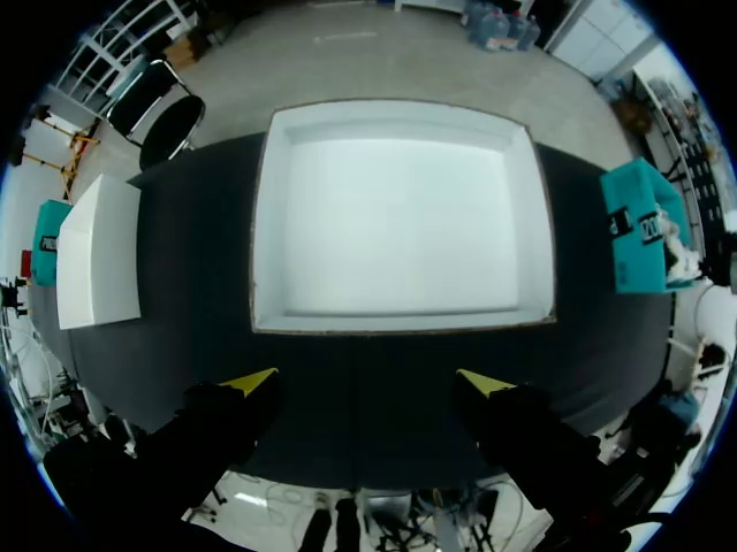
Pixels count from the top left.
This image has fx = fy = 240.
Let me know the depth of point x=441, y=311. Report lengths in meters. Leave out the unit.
0.345
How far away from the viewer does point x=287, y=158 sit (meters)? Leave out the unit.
0.333
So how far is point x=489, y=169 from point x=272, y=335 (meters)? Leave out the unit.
0.451
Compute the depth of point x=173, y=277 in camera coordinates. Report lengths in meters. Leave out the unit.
0.349
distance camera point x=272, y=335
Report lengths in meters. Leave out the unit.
0.348
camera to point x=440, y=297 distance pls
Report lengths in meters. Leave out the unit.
0.346
